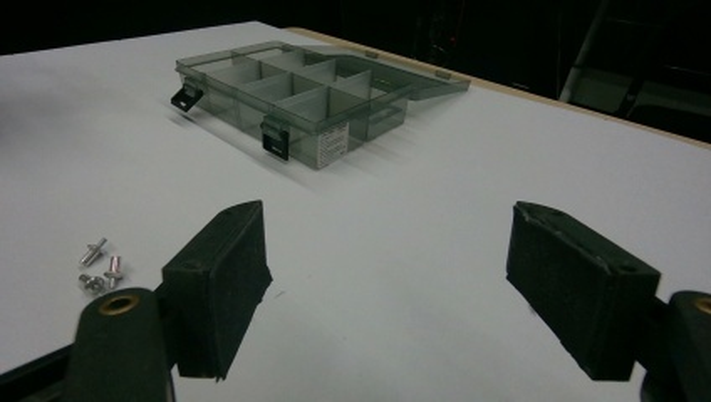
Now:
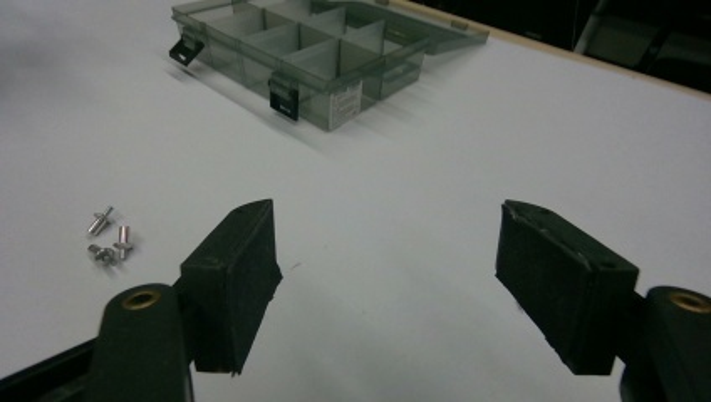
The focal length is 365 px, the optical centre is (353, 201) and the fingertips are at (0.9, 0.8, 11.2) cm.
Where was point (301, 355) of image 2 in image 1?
[279, 380]
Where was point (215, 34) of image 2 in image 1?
[214, 83]
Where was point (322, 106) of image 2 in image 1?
[312, 146]
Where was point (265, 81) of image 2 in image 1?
[258, 124]
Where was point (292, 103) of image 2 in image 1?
[283, 143]
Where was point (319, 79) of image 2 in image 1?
[308, 122]
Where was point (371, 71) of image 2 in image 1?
[357, 114]
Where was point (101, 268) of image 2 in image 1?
[90, 297]
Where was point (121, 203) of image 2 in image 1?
[114, 236]
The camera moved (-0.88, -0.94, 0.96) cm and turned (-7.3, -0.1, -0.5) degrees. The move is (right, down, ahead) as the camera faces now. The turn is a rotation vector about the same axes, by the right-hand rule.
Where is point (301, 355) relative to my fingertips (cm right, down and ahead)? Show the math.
Match in image 1: (279, 380)
Lens distortion: small
Without the rotation = (279, 380) rotated by (7.3, 0.1, 0.5) degrees = (282, 325)
Disparity in y = 325 - 355 = -30 px
Pixels from centre = 325 - 201 = 124 px
Depth = (focal length × move down - pixels from centre × move ahead) / disparity = (365 × (-0.94) - 124 × 0.96) / (-30) = (-343.1 - 119.04) / (-30) = -462.14 / (-30) = 15.4 cm
Right of the camera = (x - centre x) × depth / focal length = (301 - 353) × 15.4 / 365 = -2.2 cm
Down from the camera = (y - centre y) × depth / focal length = (355 - 201) × 15.4 / 365 = 6.5 cm
Offset = (right, down, depth) - fingertips = (-2.2, 6.5, 15.4) - (0.9, 0.8, 11.2) = (-3.1, 5.7, 4.2) cm
Between the fingers? no
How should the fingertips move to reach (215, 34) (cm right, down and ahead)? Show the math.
Match in image 1: (214, 83)
Lens distortion: small
Without the rotation = (214, 83) rotated by (7.3, 0.1, 0.5) degrees = (209, 28)
Disparity in x = 209 - 215 = -6 px, too small to triangulate
Estimated depth ≈ 29.4 cm
Right of the camera ≈ -11.3 cm
Down from the camera ≈ -13.6 cm
Offset = (right, down, depth) - fingertips = (-11.3, -13.6, 29.4) - (0.9, 0.8, 11.2) = (-12.2, -14.4, 18.2) cm
Between the fingers? no
